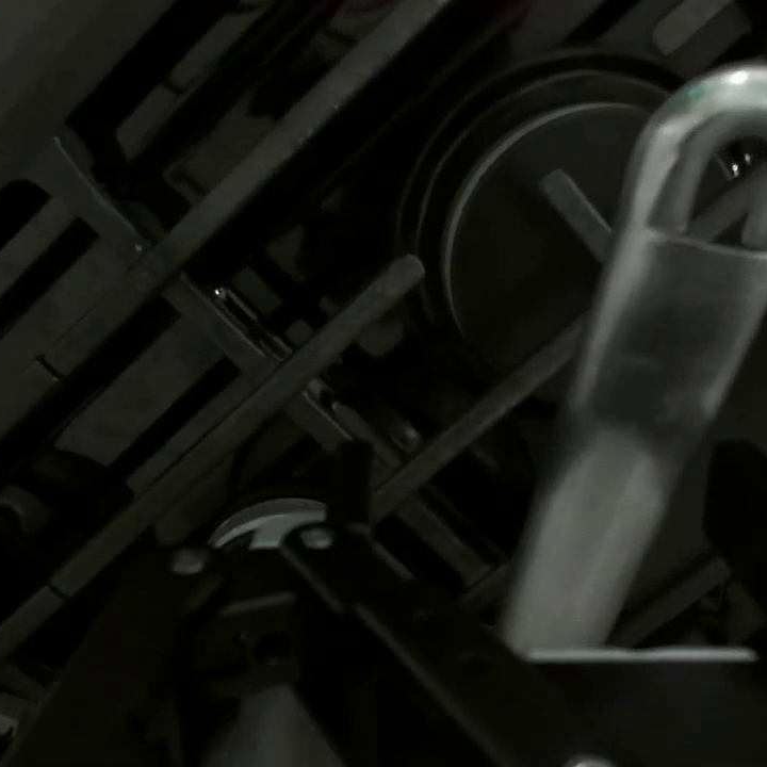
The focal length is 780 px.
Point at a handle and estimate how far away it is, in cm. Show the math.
Position in the image: (671, 340)
Opposite edges: (585, 328), (725, 396)
Size in pixels = √((725 − 585)² + (396 − 328)²) = 156 px
Actual size ≈ 2.7 cm
Depth = focal length × actual size / size in pixels = 780 × 2.7 / 156 = 13.5 cm
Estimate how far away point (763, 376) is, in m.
0.293
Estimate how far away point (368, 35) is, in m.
0.215
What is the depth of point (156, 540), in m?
0.279
